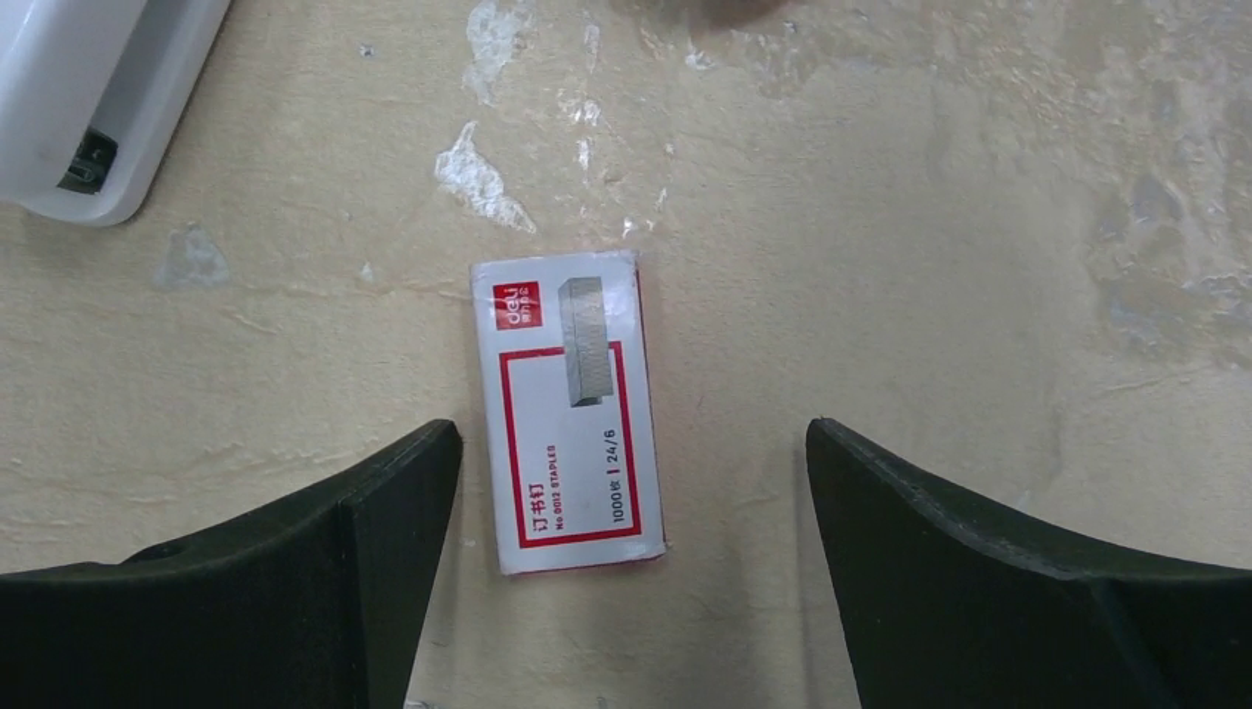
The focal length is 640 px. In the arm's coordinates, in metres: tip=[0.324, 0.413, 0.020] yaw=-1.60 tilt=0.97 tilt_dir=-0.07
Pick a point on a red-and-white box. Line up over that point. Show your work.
Red-and-white box: pixel (576, 488)
Going straight down, the gripper lands at: (631, 430)
Error right in the image ≈ -0.013 m
Error up in the image ≈ -0.012 m
Image right, in the arm's axes = (cos(yaw), sin(yaw)) = (cos(-1.60), sin(-1.60)) = (-0.029, -1.000)
Image up, in the arm's axes = (-sin(yaw), cos(yaw)) = (1.000, -0.029)
Move = error right × image right + error up × image up = -0.013 × (-0.029, -1.000) + (-0.012) × (1.000, -0.029) = (-0.012, 0.013) m
Target = tip + move = (0.324, 0.413) + (-0.012, 0.013) = (0.312, 0.426) m
Distance to move = √((-0.012)² + 0.013²) = 0.018 m
Lined up before the move (within 0.02 m)? 0.018 < 0.02, so yes
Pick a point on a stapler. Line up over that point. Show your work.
Stapler: pixel (102, 59)
Going straight down, the gripper lands at: (631, 430)
Error right in the image ≈ -0.107 m
Error up in the image ≈ 0.074 m
Image right, in the arm's axes = (cos(yaw), sin(yaw)) = (cos(-1.60), sin(-1.60)) = (-0.029, -1.000)
Image up, in the arm's axes = (-sin(yaw), cos(yaw)) = (1.000, -0.029)
Move = error right × image right + error up × image up = -0.107 × (-0.029, -1.000) + 0.074 × (1.000, -0.029) = (0.077, 0.105) m
Target = tip + move = (0.324, 0.413) + (0.077, 0.105) = (0.401, 0.518) m
Distance to move = √(0.077² + 0.105²) = 0.130 m
Lined up before the move (within 0.02 m)? 0.130 ≥ 0.02, so no
